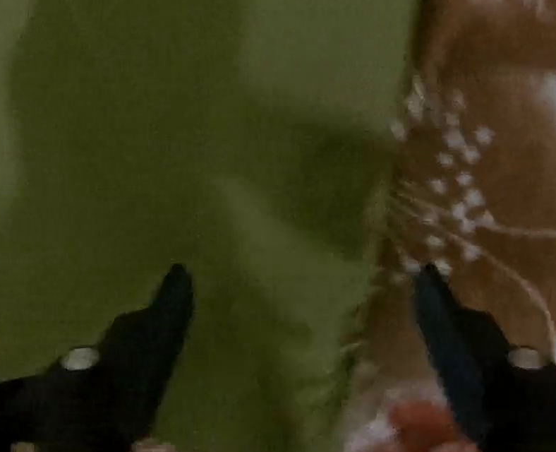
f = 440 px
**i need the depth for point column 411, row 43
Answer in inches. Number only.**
6.6

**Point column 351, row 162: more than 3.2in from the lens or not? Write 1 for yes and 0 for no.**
1

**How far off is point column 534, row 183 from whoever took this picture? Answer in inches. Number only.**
5.9

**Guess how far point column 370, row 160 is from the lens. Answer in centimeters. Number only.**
17.5

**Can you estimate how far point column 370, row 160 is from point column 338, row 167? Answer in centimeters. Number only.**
1.4

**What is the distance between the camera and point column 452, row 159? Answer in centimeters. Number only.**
16.4

